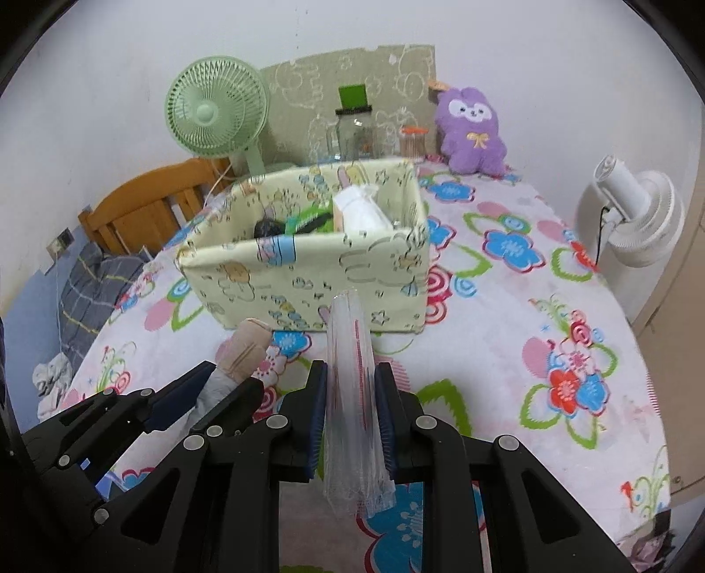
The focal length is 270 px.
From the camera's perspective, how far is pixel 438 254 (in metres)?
0.292

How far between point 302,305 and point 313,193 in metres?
0.149

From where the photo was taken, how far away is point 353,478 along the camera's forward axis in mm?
89

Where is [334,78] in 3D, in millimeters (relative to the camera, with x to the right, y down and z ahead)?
(-38, -514, 466)

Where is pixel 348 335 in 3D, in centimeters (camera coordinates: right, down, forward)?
(-0.1, 1.5, 12.3)

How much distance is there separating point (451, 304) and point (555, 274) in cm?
14.4

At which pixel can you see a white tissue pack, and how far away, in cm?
[361, 214], 23.0 cm

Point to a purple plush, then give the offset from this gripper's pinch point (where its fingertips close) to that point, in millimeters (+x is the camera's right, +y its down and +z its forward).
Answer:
(474,130), offset (238, -368, 279)

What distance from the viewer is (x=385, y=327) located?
0.217m

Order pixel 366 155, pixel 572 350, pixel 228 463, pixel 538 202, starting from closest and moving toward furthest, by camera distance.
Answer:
pixel 228 463 < pixel 572 350 < pixel 538 202 < pixel 366 155

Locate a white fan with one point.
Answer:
(635, 220)

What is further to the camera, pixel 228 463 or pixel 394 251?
pixel 394 251

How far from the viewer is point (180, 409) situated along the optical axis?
0.377 ft

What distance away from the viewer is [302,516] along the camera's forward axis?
13.3 cm

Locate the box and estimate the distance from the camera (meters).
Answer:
(308,282), 0.191 meters

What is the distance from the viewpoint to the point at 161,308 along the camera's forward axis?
1.010ft

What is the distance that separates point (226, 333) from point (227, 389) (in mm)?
144

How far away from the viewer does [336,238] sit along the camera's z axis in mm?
161

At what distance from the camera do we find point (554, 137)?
448 millimetres

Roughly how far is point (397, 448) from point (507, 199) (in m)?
0.440

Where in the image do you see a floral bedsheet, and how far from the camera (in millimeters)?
[506, 334], 204 millimeters

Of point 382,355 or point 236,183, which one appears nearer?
point 382,355
